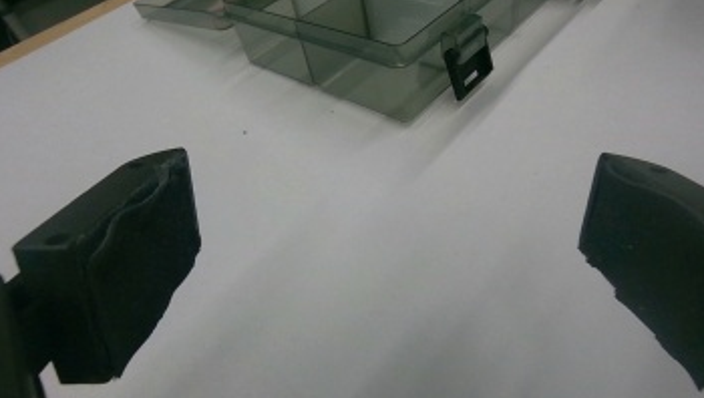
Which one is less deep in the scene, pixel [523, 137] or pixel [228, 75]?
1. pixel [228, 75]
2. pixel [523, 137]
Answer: 2
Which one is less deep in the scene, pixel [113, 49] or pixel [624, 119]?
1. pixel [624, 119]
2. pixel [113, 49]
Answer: 1
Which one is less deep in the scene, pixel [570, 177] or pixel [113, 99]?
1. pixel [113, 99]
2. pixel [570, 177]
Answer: 2
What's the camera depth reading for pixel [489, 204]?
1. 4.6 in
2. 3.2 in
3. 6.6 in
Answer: 3
